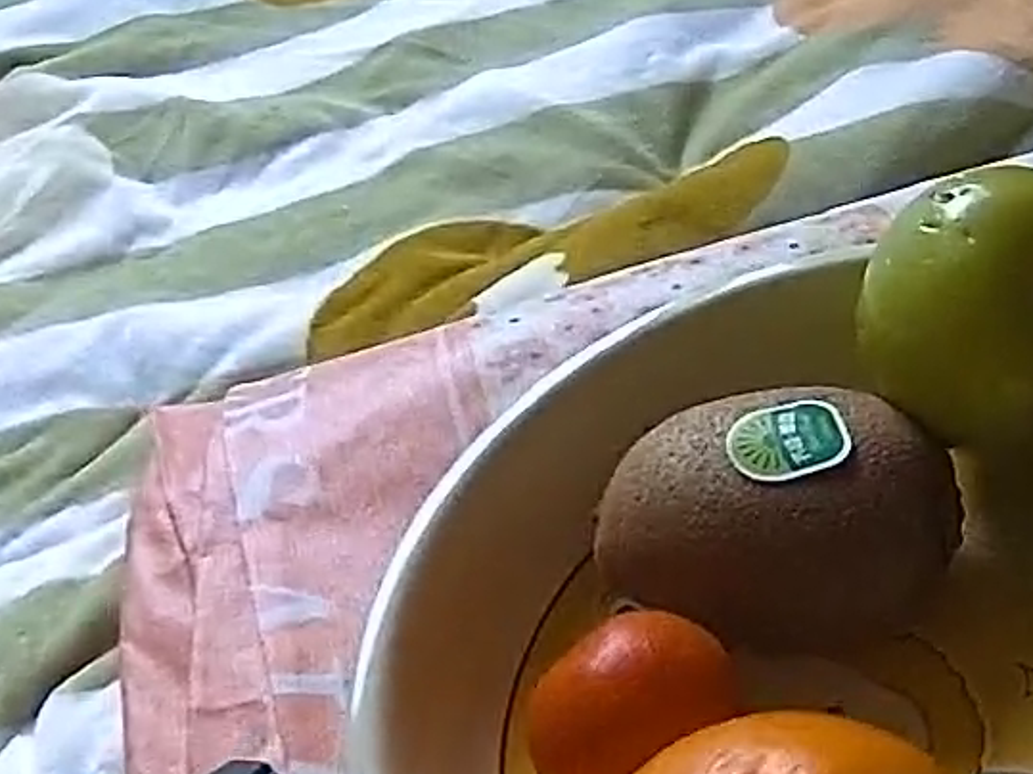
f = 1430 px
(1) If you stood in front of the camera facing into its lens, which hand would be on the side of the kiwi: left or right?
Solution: left
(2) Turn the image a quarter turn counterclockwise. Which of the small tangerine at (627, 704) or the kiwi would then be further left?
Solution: the kiwi
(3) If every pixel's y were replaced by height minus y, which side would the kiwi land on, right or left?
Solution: right
